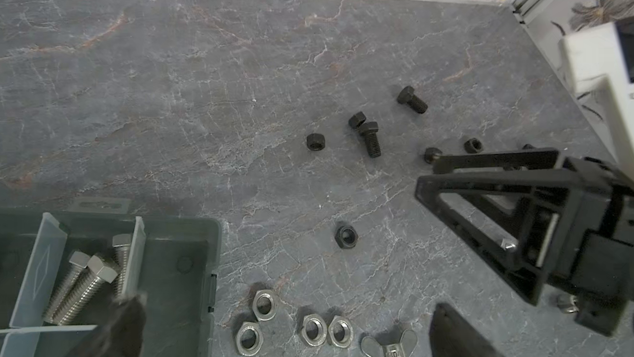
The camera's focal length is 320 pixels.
Viewing this photo upside down, on which side of the dark hex nut at (316, 142) does the shiny silver hex-head screw at (101, 273) appear: right or left?
=> Right
Does reaching the black screw at (405, 98) with the camera take a longer move than reaching the shiny silver hex-head screw at (101, 273)?
=> Yes
With x increasing to the right across the image, is the x-coordinate of the black screw at (405, 98) greater than that of the shiny silver hex-head screw at (101, 273)?
=> Yes
To focus on the dark hex nut at (316, 142) instead of the shiny silver hex-head screw at (101, 273), should a photographer set the lens nearer or farther?
=> Farther
